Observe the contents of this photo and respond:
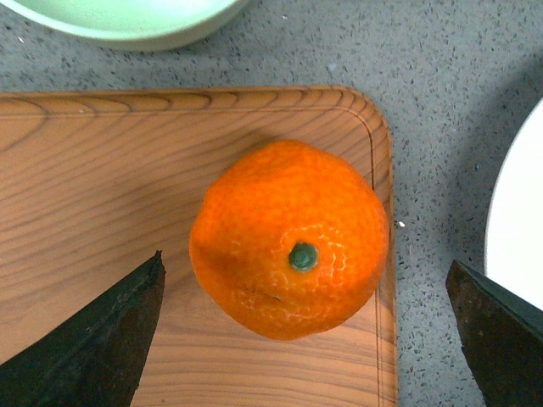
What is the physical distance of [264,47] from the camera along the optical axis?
175 millimetres

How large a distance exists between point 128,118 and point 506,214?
18.8 cm

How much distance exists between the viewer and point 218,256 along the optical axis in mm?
104

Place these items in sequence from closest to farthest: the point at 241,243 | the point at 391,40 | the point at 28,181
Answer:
the point at 241,243 → the point at 28,181 → the point at 391,40

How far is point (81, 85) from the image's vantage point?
167 mm

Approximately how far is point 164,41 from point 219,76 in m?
0.05

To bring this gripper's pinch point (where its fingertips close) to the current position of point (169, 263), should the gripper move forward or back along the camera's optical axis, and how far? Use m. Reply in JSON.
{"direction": "forward", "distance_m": 0.064}

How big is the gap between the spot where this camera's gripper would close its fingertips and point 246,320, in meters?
0.03

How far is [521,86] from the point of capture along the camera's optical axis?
19.1 centimetres

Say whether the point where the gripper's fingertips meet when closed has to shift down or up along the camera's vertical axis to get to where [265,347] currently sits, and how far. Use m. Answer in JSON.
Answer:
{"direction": "down", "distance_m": 0.052}

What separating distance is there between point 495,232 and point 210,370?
0.15 metres

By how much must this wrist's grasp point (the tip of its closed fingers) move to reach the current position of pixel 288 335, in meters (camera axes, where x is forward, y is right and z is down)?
(0.007, -0.005, 0.022)

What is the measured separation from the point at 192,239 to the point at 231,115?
76mm

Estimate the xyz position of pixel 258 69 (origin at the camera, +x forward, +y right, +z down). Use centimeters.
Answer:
(17.5, -0.7, -7.2)

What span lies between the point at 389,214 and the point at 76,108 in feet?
0.53

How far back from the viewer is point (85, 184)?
16.1 centimetres

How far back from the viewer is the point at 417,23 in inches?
7.24

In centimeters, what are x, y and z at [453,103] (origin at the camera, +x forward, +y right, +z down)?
(18.7, 10.1, -5.9)

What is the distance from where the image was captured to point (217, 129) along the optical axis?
0.547 ft

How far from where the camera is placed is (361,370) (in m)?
0.18

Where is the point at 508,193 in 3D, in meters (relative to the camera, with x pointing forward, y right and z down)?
(0.161, 0.114, -0.007)

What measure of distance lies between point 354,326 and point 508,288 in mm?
77

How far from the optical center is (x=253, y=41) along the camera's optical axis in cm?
17.4

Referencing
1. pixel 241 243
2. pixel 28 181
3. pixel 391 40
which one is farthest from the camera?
pixel 391 40

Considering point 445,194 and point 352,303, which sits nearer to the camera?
point 352,303

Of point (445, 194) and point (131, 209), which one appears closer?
point (131, 209)

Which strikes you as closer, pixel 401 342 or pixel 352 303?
pixel 352 303
